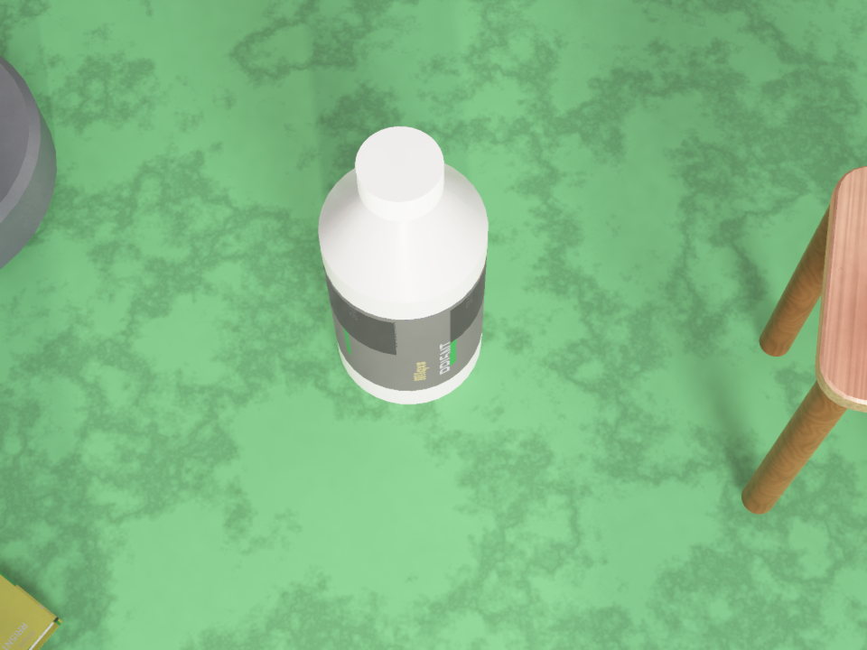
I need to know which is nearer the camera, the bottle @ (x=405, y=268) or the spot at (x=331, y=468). The bottle @ (x=405, y=268)
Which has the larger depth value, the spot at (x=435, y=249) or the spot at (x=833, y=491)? The spot at (x=833, y=491)
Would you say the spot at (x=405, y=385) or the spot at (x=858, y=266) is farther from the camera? The spot at (x=405, y=385)
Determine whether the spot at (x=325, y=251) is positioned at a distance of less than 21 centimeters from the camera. Nope
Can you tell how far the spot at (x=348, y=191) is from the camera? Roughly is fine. About 47 centimeters
